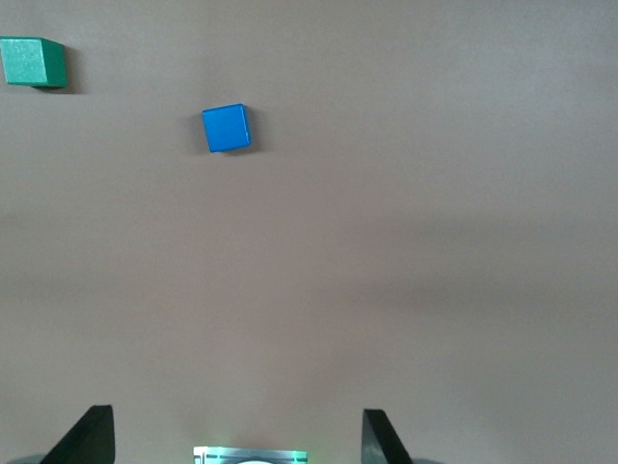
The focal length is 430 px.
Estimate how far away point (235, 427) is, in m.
0.709
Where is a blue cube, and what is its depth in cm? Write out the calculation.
Position in the image: (228, 134)
Opposite edges: (223, 106), (230, 149)
Size in pixels = sqrt((230 - 223)^2 + (149 - 106)^2) = 44 px
Actual size: about 5.0 cm
Depth = focal length * actual size / size in pixels = 430 * 5.0 / 44 = 48.9 cm
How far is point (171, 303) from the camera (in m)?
0.633
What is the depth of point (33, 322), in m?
0.645
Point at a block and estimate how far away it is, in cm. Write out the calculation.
Position in the image: (33, 59)
Opposite edges: (33, 37), (33, 85)
Size in pixels = 85 - 37 = 48 px
Actual size: about 5.1 cm
Depth = focal length * actual size / size in pixels = 430 * 5.1 / 48 = 45.7 cm
